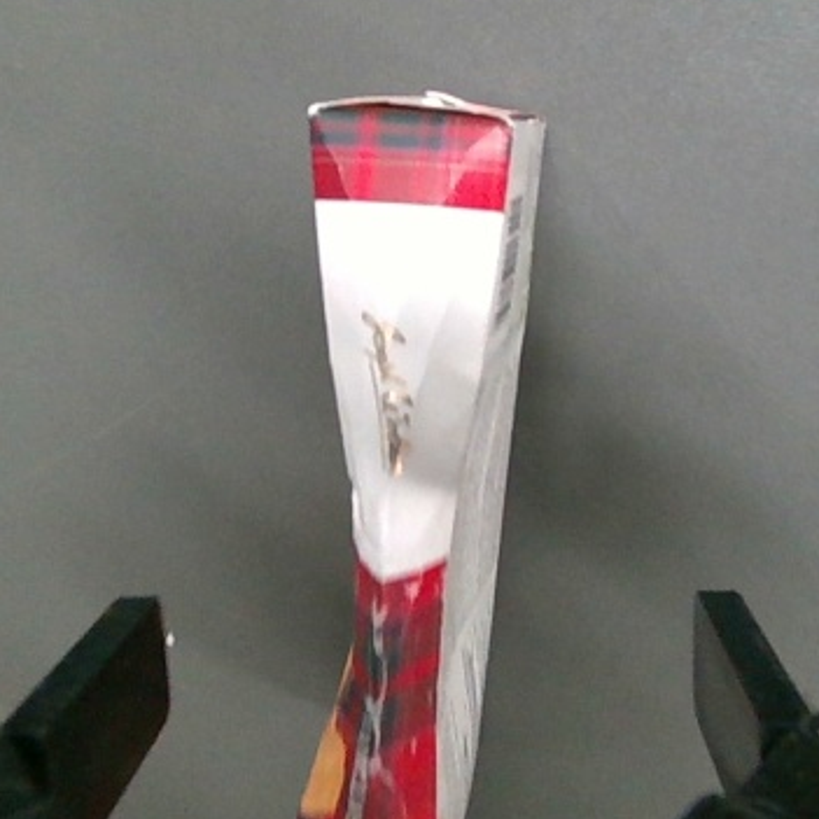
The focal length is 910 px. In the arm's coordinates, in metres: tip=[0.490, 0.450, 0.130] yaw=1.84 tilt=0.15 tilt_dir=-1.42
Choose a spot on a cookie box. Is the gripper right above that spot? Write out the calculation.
Cookie box: at (421, 467)
Where the gripper would land: (451, 543)
Error right in the picture ~ -0.004 m
Error up in the picture ~ 0.018 m
Picture right, in the arm's axes = (cos(yaw), sin(yaw)) = (cos(1.84), sin(1.84)) = (-0.266, 0.964)
Picture up, in the arm's axes = (-sin(yaw), cos(yaw)) = (-0.964, -0.266)
Move = error right * picture right + error up * picture up = -0.004 * (-0.266, 0.964) + 0.018 * (-0.964, -0.266) = (-0.016, -0.009) m
Goal = tip + move = (0.490, 0.450) + (-0.016, -0.009) = (0.474, 0.441) m
Length of the move = sqrt((-0.016)**2 + (-0.009)**2) = 0.018 m
Lined up (within 0.02 m)? 0.018 < 0.02, so yes
